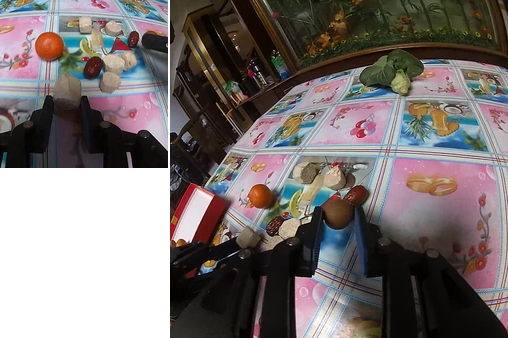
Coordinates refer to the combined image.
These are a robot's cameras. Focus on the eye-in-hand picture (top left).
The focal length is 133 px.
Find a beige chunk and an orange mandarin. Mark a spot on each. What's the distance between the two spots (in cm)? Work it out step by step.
Beige chunk: at (67, 93), depth ≈ 11.4 cm
Orange mandarin: at (49, 46), depth ≈ 14.4 cm
Offset in the image plane ≈ 5.0 cm
Depth offset = 14.4 - 11.4 = 3.0 cm
Total distance = √(offset in the image plane² + depth offset²) = √(5.0² + 3.0²) = 5.8 cm
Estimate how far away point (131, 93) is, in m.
0.139
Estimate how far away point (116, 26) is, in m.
0.191
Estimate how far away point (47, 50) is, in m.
0.145
